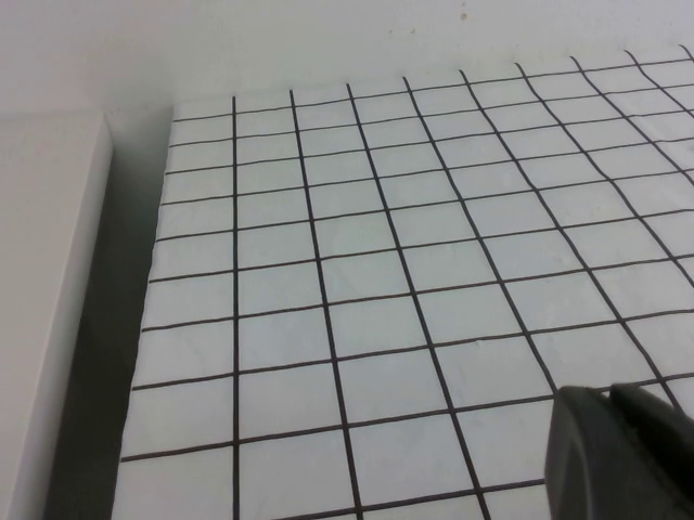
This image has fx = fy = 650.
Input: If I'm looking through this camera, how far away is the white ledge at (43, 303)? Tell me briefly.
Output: Roughly 0.400 m.
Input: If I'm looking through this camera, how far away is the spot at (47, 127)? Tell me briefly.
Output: Roughly 0.563 m.
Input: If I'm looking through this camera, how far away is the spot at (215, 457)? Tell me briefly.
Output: Roughly 0.311 m.
